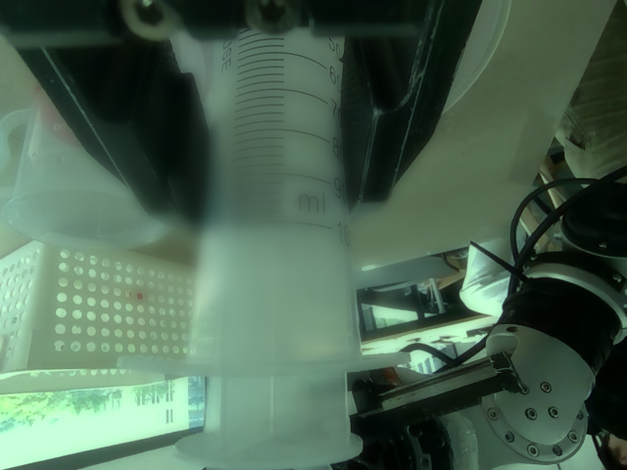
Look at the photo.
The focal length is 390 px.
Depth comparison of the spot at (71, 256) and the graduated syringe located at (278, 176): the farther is the spot at (71, 256).
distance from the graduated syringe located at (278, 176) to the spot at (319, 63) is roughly 33 mm
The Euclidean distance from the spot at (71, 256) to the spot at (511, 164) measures 441 mm.
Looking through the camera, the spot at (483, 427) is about 184 mm away.
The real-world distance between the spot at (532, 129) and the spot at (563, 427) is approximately 249 mm.
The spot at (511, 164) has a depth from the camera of 387 mm.
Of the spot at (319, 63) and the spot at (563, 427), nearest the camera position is the spot at (319, 63).
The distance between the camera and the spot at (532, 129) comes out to 334 mm.
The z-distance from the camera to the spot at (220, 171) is 82 mm.
